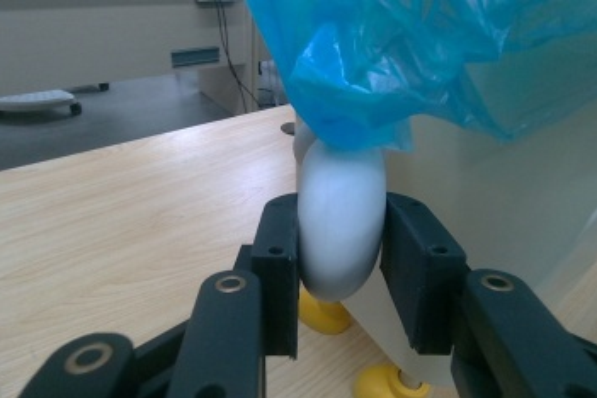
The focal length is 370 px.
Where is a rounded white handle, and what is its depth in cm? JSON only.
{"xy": [341, 223], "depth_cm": 8.5}
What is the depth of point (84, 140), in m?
1.607
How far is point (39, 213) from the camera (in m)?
0.363
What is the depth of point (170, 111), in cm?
192.3
